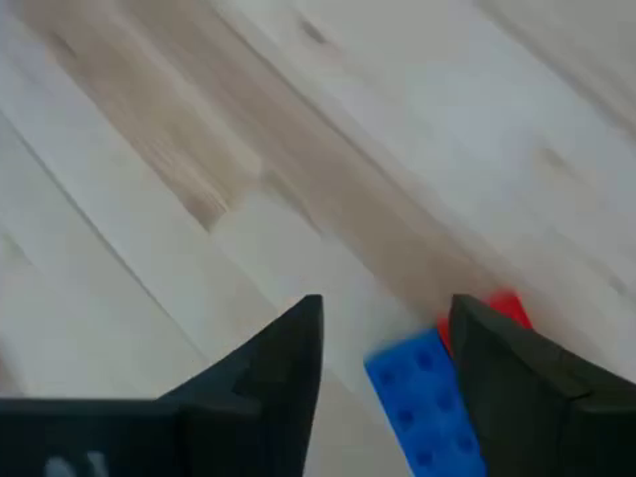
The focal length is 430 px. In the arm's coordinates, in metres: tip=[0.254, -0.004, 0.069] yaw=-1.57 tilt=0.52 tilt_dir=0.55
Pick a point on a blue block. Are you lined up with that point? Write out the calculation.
Blue block: at (415, 396)
Where the gripper would land: (424, 299)
Error right in the image ≈ -0.001 m
Error up in the image ≈ -0.036 m
Image right, in the arm's axes = (cos(yaw), sin(yaw)) = (cos(-1.57), sin(-1.57)) = (0.001, -1.000)
Image up, in the arm's axes = (-sin(yaw), cos(yaw)) = (1.000, 0.001)
Move = error right · image right + error up · image up = -0.001 · (0.001, -1.000) + (-0.036) · (1.000, 0.001) = (-0.036, 0.001) m
New position = tip + move = (0.254, -0.004) + (-0.036, 0.001) = (0.218, -0.003) m
Length of the move = √((-0.036)² + 0.001²) = 0.036 m
Lined up (within 0.02 m)? 0.036 ≥ 0.02, so no
